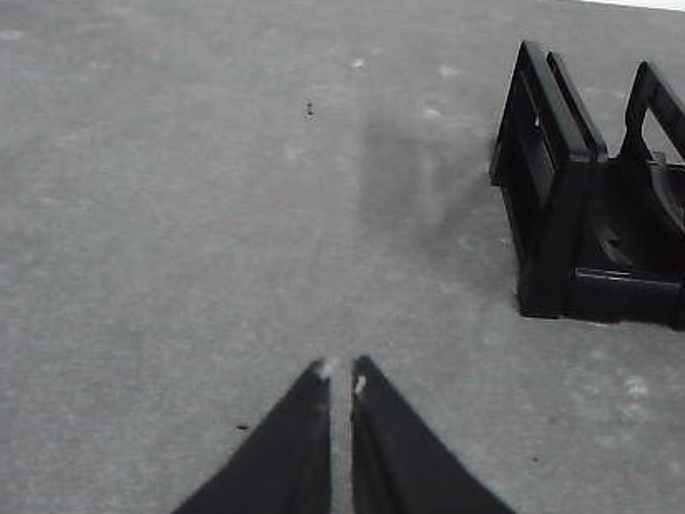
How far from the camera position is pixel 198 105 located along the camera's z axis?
45.8 centimetres

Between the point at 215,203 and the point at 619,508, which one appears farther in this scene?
the point at 215,203

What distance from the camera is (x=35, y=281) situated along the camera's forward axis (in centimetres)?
31.5

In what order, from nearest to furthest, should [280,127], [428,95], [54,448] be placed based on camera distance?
[54,448] < [280,127] < [428,95]

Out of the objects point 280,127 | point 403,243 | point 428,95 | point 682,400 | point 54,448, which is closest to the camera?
point 54,448

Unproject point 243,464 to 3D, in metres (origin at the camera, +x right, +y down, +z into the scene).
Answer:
(-0.012, 0.024, 0.091)

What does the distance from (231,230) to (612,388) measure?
0.179 metres

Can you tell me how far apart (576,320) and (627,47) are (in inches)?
14.54

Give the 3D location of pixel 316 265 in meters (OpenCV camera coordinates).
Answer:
(-0.012, 0.004, 0.341)

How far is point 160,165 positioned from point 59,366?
14.8 cm

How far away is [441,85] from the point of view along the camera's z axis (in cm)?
51.6

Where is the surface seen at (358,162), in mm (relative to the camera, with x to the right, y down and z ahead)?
(9, -53, 419)

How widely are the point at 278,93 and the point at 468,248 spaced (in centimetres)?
18.7

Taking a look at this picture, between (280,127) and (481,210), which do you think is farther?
(280,127)

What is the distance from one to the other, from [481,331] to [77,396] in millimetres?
159

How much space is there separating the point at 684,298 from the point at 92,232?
0.261 metres

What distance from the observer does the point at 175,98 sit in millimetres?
462

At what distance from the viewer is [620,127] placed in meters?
0.488

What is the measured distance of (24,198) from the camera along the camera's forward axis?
1.184 ft

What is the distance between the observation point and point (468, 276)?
345 mm

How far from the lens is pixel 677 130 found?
327 mm

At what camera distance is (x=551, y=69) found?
1.162ft

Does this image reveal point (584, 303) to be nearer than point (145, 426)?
No
